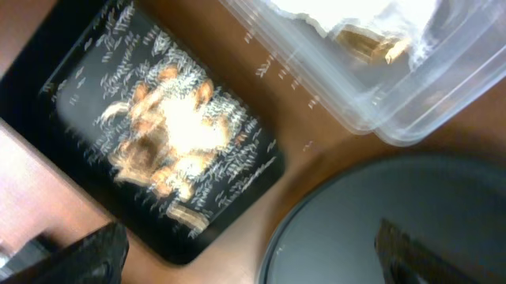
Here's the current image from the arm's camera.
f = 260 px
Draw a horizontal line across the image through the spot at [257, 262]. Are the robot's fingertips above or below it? above
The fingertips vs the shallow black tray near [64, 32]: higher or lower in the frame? lower
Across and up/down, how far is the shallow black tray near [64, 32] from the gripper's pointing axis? 20.3cm to the left, 5.9cm up
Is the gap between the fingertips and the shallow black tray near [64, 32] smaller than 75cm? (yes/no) yes
